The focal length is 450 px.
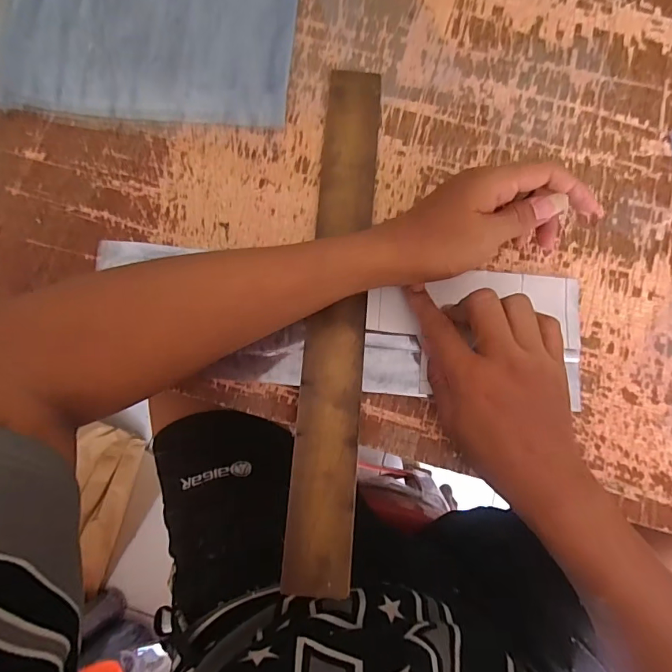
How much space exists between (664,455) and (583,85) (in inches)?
13.22

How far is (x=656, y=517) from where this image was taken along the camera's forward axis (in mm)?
337

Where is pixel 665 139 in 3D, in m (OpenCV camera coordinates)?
(0.299, -0.178, 0.406)

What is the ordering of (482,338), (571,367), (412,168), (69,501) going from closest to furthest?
(69,501), (482,338), (571,367), (412,168)

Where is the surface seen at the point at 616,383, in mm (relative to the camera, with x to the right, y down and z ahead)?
(224, 38, 357)

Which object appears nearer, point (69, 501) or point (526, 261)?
point (69, 501)

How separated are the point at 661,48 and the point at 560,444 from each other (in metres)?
0.409

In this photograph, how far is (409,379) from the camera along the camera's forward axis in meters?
0.355

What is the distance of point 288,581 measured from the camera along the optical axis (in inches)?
12.34

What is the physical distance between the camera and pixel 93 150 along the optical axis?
15.51 inches

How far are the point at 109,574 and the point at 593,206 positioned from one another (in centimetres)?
128.4

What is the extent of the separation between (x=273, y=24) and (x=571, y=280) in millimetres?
358

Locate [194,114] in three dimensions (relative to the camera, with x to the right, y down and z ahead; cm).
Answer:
(-12.6, -19.8, 40.0)

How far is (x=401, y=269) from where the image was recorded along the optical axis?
1.053ft

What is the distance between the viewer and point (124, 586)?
43.99 inches

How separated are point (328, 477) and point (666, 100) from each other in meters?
0.460

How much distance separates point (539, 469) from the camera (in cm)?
29.1

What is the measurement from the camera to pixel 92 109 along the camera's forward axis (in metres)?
0.398

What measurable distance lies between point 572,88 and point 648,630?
442 millimetres

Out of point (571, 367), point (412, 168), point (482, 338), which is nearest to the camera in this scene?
point (482, 338)

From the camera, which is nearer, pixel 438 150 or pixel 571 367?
pixel 571 367

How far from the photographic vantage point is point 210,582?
0.475 m
